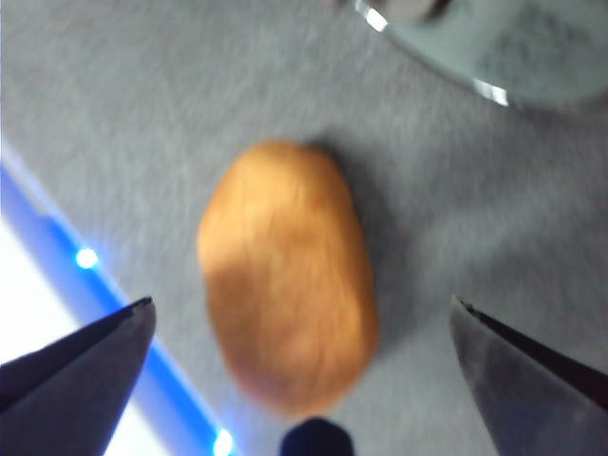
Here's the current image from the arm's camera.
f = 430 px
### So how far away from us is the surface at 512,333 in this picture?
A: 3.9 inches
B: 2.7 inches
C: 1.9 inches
A: 3.9 inches

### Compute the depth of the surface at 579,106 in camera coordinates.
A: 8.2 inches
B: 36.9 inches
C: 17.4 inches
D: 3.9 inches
D: 3.9 inches

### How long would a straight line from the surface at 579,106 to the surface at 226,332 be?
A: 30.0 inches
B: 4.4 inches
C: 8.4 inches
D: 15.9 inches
B: 4.4 inches

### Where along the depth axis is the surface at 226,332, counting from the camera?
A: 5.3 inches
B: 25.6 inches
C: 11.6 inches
A: 5.3 inches

